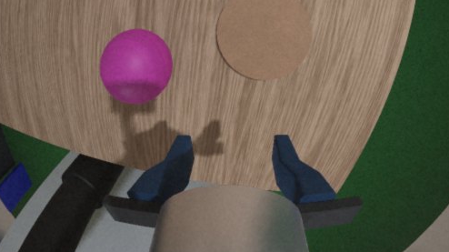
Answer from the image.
1. For alignment with the ball, how should the TCP move across and up or down in its own frame?
(1) right by 7 cm, then down by 4 cm (2) left by 7 cm, then up by 4 cm (3) right by 7 cm, then up by 4 cm (4) left by 7 cm, then down by 4 cm
(2)
2. For alignment with the coaster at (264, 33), how should the TCP move across and up or down in its own frame?
(1) left by 3 cm, then down by 5 cm (2) right by 3 cm, then up by 5 cm (3) right by 3 cm, then down by 5 cm (4) left by 3 cm, then up by 5 cm
(2)
3. How far forward is the coaster, measured from the fingertips along where the gripper points?
(1) 5 cm (2) 10 cm
(2)
